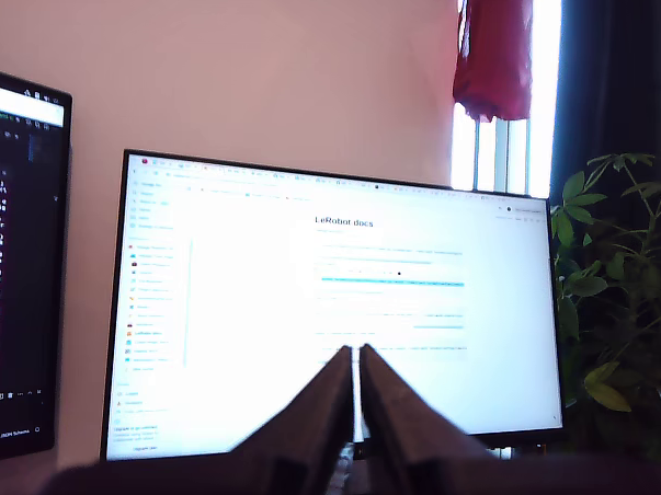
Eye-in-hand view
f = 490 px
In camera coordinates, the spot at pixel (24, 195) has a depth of 0.506 m.
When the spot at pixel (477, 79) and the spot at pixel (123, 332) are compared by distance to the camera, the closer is the spot at pixel (123, 332).
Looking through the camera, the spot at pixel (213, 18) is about 0.653 m away.
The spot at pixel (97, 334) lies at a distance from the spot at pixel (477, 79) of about 0.595 m.
